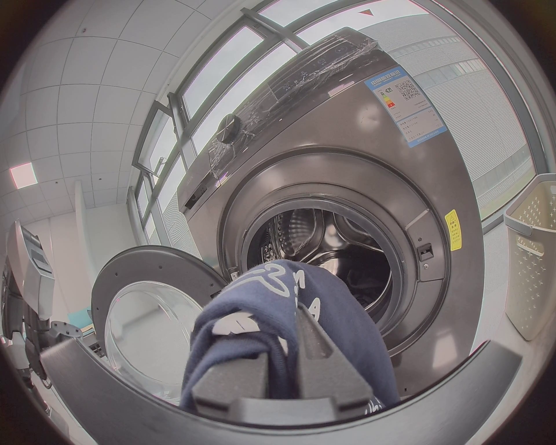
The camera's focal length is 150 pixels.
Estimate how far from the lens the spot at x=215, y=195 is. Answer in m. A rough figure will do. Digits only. 0.33
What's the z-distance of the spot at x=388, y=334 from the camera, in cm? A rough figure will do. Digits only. 20
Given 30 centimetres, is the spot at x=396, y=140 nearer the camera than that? Yep
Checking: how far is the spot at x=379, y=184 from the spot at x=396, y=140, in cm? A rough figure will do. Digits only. 6
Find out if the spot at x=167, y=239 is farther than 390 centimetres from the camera Nope
